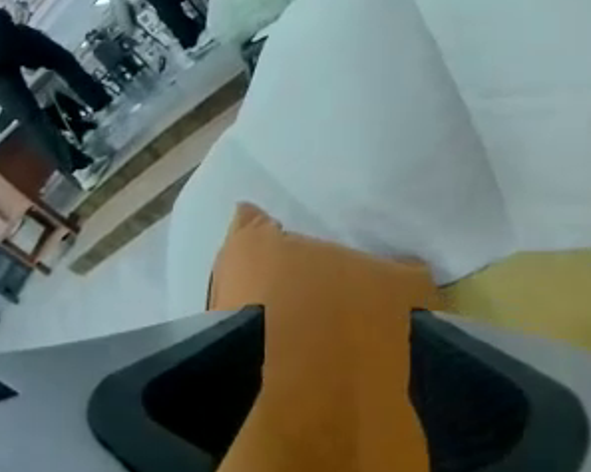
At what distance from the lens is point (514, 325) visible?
21.5 cm

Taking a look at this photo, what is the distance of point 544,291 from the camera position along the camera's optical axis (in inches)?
8.33

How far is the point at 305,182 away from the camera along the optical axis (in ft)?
0.979

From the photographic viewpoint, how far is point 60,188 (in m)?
1.920

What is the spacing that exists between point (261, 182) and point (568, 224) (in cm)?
30.3

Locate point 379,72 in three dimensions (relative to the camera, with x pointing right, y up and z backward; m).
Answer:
(0.073, 0.143, -0.232)

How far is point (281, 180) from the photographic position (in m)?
0.314

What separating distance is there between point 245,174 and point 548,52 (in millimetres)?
307

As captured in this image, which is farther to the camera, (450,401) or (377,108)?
(377,108)

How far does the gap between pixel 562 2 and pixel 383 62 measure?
15.6 cm

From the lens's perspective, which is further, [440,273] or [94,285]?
[94,285]

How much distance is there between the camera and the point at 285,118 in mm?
287

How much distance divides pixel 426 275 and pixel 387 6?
0.250 meters

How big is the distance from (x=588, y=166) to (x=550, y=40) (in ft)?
0.347

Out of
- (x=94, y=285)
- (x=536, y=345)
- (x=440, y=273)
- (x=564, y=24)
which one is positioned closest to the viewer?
(x=536, y=345)

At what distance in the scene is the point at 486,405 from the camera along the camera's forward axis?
7.0cm

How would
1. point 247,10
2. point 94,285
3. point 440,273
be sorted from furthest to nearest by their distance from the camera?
point 94,285, point 247,10, point 440,273

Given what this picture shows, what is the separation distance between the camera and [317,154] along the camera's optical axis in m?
0.279

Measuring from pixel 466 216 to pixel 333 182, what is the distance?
12.9 cm

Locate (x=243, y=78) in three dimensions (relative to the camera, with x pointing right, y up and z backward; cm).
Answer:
(-23.4, 65.1, -115.0)

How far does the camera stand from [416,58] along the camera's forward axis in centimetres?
21.8

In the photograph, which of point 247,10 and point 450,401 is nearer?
point 450,401

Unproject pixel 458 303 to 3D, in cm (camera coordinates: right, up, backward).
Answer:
(14.4, -6.7, -25.4)
